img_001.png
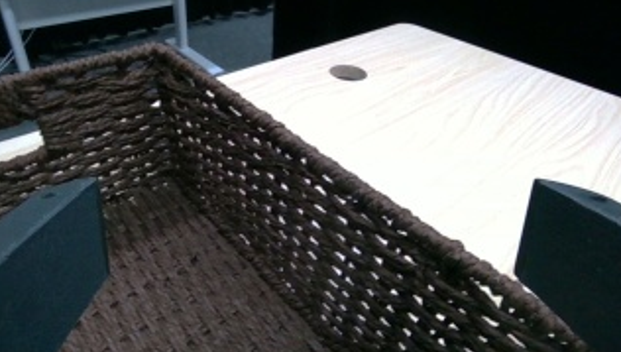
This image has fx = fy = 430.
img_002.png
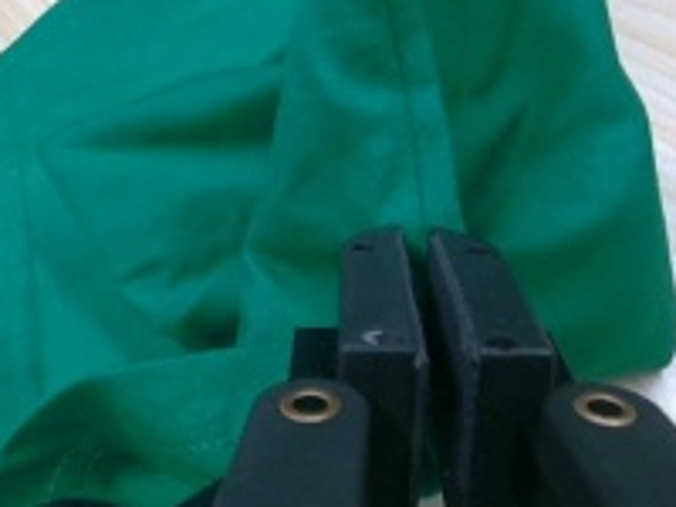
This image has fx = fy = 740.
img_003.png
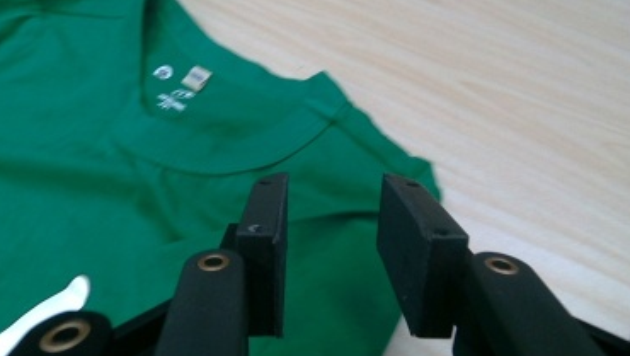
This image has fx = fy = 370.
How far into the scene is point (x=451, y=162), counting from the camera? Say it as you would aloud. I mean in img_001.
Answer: forty-three centimetres
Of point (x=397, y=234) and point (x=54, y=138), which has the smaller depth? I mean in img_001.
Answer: point (x=397, y=234)
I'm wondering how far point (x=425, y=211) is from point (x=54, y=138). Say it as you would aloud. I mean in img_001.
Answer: twenty-nine centimetres
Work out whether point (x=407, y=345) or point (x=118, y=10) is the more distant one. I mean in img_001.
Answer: point (x=118, y=10)
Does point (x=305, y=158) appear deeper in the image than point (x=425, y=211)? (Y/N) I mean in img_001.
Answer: N
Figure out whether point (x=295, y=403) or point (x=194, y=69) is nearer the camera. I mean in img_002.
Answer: point (x=295, y=403)
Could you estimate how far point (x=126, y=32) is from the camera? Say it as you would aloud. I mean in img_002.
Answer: twenty-six centimetres
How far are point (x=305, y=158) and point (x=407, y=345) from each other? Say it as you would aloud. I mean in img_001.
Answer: ten centimetres
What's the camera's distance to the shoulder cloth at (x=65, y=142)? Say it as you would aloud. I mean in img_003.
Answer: seventeen centimetres
